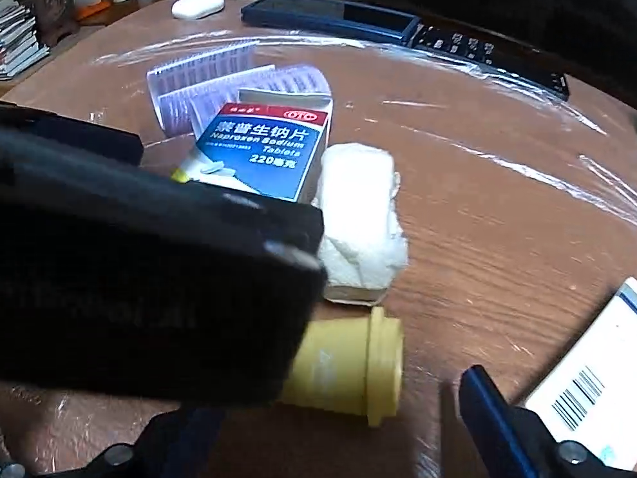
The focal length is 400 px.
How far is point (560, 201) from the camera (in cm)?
20.0
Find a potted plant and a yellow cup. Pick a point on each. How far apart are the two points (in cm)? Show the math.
Potted plant: pixel (59, 19), depth ~ 102.7 cm
Yellow cup: pixel (345, 368), depth ~ 10.8 cm
Gap in the image plane ~ 157.3 cm
Depth gap = 102.7 - 10.8 = 91.9 cm
Distance = sqrt(gap in the image plane**2 + depth gap**2) = sqrt(157.3**2 + 91.9**2) = 182.2 cm
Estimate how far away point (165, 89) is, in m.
0.200
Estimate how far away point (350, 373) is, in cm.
10.8
